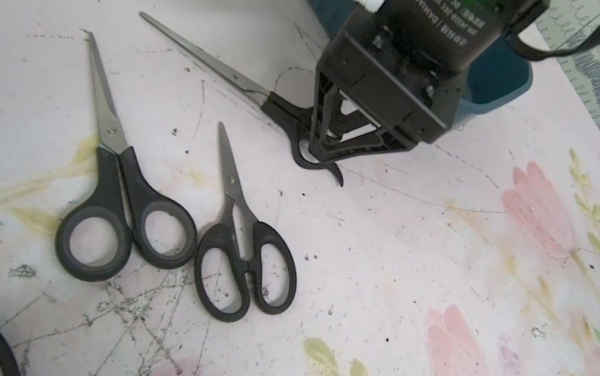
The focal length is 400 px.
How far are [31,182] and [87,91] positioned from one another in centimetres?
5.9

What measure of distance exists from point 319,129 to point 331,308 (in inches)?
4.10

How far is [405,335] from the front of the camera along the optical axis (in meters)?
0.26

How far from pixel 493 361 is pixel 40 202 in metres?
0.30

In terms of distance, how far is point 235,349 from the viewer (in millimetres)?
206

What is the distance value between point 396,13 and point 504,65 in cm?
24.7

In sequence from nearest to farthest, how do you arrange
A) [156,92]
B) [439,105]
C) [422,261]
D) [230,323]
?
[439,105] < [230,323] < [156,92] < [422,261]

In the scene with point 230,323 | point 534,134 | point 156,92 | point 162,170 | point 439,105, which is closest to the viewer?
point 439,105

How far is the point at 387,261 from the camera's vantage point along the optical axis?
0.28 meters

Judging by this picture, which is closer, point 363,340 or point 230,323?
point 230,323

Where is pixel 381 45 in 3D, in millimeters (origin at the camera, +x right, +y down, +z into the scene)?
(37, -58, 184)

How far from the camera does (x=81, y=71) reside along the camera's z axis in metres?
0.24

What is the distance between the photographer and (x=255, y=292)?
0.728ft

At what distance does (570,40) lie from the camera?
63.1 centimetres

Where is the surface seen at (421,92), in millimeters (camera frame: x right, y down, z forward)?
(56, -40, 186)

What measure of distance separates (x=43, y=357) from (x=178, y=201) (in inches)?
3.67

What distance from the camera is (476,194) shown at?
359 mm

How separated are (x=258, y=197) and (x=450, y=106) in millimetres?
123

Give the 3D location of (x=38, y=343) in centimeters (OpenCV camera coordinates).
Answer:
(-11.1, 6.3, 17.1)

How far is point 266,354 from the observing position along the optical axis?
0.21 meters

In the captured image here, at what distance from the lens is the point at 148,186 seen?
21.6 centimetres

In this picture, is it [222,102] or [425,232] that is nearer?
[222,102]

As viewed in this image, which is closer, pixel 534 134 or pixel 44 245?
pixel 44 245
